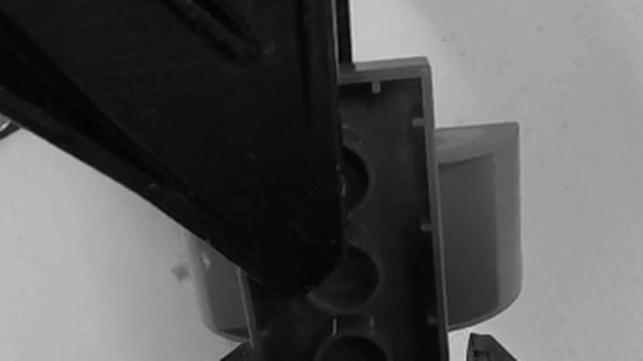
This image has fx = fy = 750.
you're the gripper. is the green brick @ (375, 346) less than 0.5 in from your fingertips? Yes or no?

no

